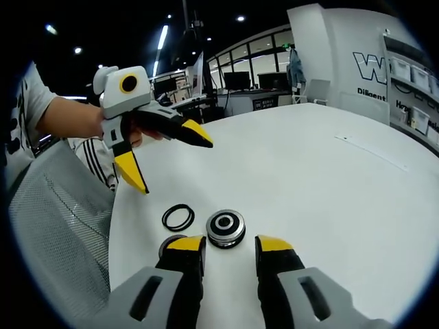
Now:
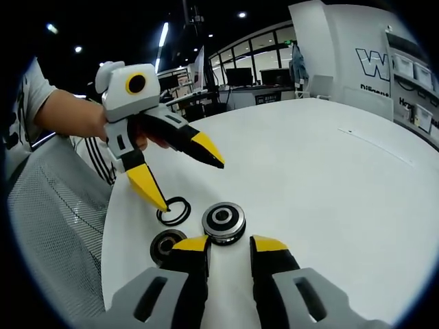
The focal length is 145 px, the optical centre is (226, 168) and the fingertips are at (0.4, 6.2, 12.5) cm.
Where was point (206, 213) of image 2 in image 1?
[210, 220]
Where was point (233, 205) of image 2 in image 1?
[234, 212]
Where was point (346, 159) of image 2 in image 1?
[340, 166]
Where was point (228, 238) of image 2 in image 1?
[229, 242]
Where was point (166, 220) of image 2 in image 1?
[171, 226]
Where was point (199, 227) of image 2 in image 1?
[203, 231]
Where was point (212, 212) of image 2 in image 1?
[215, 218]
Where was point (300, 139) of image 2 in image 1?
[297, 147]
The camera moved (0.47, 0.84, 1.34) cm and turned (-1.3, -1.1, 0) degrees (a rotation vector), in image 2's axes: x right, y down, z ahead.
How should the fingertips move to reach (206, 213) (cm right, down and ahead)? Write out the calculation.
In image 1: (210, 220)
Lens distortion: small
Without the rotation = (210, 220) rotated by (1.3, 1.1, 0) degrees = (213, 216)
Shift in x = 213 - 206 = 7 px, too small to triangulate
Depth by eye: about 14.0 cm
Right of the camera: about -1.9 cm
Down from the camera: about 4.6 cm
Offset = (right, down, depth) - fingertips = (-1.9, 4.6, 14.0) - (0.4, 6.2, 12.5) = (-2.3, -1.6, 1.5) cm
Between the fingers? maybe
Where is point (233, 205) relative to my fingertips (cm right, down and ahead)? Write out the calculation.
In image 1: (234, 212)
Lens distortion: small
Without the rotation = (234, 212) rotated by (1.3, 1.1, 0) degrees = (237, 208)
Shift in x = 237 - 233 = 4 px, too small to triangulate
Depth by eye: about 14.2 cm
Right of the camera = (x - centre x) * depth / focal length = (233 - 226) * 14.2 / 145 = 0.7 cm
Down from the camera = (y - centre y) * depth / focal length = (205 - 168) * 14.2 / 145 = 3.6 cm
Offset = (right, down, depth) - fingertips = (0.7, 3.6, 14.2) - (0.4, 6.2, 12.5) = (0.3, -2.6, 1.7) cm
Between the fingers? no
